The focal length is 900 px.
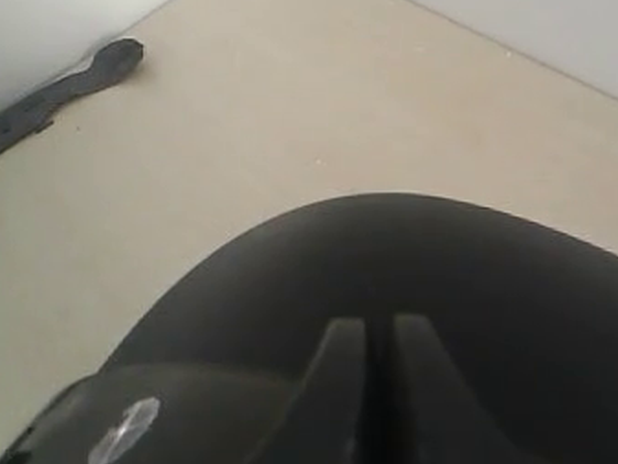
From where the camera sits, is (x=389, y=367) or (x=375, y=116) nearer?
(x=389, y=367)

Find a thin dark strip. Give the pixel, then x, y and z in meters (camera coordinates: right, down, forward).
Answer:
(4, 132), at (-0.275, -0.091, 0.846)

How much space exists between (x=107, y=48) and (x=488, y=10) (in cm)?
37.4

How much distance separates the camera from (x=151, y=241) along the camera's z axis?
72.1 centimetres

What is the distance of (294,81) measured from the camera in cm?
78.7

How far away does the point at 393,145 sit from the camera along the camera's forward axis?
706mm

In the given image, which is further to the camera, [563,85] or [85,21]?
[85,21]

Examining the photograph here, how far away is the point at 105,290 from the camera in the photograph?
0.70m

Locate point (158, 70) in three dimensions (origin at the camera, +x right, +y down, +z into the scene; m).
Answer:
(-0.141, -0.152, 0.852)

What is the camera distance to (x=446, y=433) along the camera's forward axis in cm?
8.9

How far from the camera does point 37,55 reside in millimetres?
863

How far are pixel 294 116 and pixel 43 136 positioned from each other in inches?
9.46

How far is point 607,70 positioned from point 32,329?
0.47m

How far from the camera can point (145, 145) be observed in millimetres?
792

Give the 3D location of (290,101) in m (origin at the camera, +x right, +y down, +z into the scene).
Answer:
(-0.016, -0.112, 0.772)

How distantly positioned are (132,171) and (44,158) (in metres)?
0.10

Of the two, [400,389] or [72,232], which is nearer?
[400,389]

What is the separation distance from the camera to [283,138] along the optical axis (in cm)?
74.8
